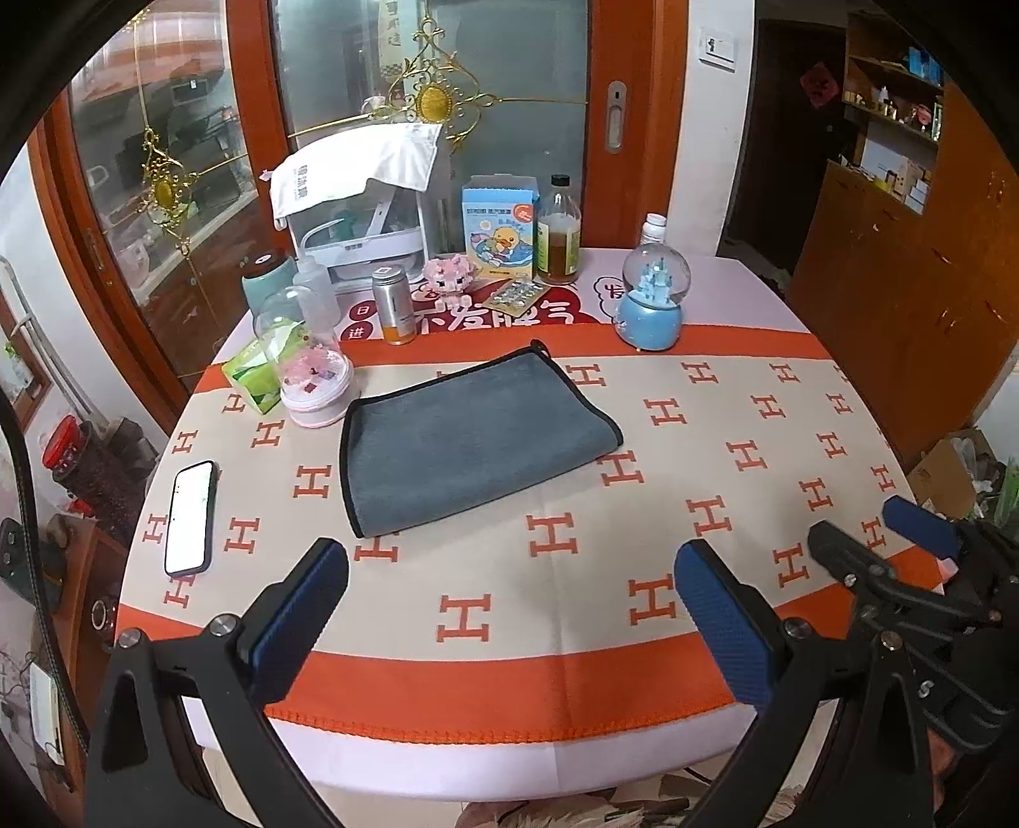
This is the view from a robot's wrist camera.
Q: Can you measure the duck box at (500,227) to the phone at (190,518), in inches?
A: Approximately 25.5 inches.
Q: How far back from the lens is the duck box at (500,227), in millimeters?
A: About 607 millimeters from the camera.
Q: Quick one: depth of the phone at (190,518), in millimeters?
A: Its depth is about 365 millimeters.
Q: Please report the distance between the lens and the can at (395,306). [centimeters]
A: Somewhere near 51.8 centimeters.
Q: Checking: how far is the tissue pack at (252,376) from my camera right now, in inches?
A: 17.5 inches from the camera.
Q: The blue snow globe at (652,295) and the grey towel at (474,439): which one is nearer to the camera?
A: The grey towel.
